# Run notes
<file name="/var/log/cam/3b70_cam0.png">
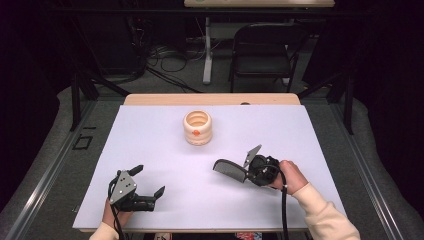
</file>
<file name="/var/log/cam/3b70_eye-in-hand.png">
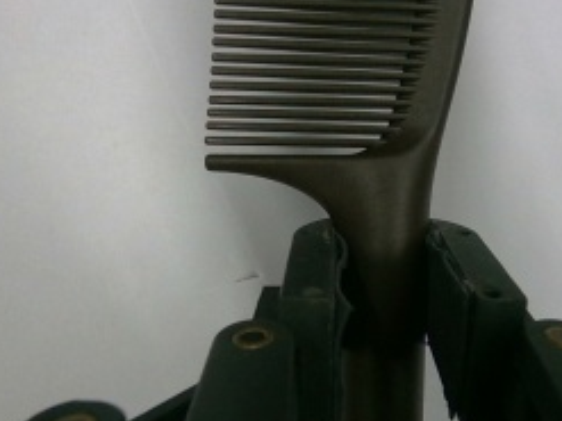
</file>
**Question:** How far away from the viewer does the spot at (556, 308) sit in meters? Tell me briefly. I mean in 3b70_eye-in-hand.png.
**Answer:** Roughly 0.134 meters from the viewpoint.

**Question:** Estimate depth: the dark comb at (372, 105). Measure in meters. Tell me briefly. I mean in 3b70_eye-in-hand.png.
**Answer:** Looks like 0.098 meters.

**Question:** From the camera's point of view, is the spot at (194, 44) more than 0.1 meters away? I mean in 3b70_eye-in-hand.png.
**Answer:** Yes.

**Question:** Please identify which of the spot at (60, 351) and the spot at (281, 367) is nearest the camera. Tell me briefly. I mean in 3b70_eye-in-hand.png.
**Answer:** The spot at (281, 367) is nearer the lens.

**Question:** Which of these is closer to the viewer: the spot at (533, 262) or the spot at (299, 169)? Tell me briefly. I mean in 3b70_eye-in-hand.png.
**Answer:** It looks like the spot at (299, 169) is nearer.

